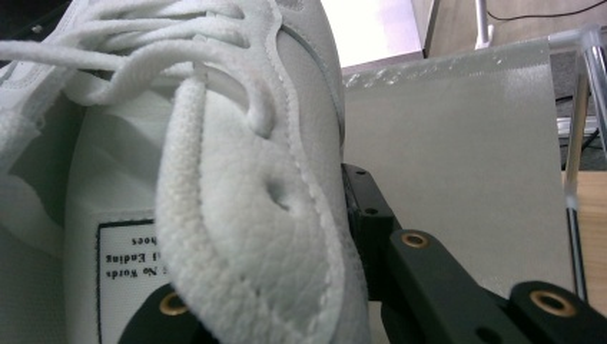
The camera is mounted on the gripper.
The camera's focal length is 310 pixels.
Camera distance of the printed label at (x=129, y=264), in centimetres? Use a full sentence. Along the camera's viewing axis, the printed label at (x=129, y=264) is 9.3 centimetres out.
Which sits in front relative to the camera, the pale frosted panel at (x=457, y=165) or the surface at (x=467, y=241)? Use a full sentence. The pale frosted panel at (x=457, y=165) and the surface at (x=467, y=241) differ in depth, and the closer of them is the surface at (x=467, y=241).
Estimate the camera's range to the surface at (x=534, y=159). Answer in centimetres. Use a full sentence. From the lens, the surface at (x=534, y=159) is about 17.8 centimetres away.
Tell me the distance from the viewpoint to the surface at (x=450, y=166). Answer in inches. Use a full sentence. The estimated depth of the surface at (x=450, y=166) from the camera is 7.9 inches.
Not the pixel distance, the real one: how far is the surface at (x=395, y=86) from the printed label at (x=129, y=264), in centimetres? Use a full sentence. The distance separating the surface at (x=395, y=86) and the printed label at (x=129, y=264) is roughly 24.6 centimetres.
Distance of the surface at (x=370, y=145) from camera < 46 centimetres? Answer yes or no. Yes
